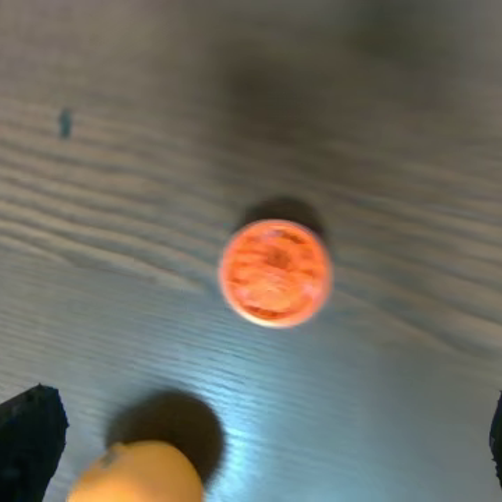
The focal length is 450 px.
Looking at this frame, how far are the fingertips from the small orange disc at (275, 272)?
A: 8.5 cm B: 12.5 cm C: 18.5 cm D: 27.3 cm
B
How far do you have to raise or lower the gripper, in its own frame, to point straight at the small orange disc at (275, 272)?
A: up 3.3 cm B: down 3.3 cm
B
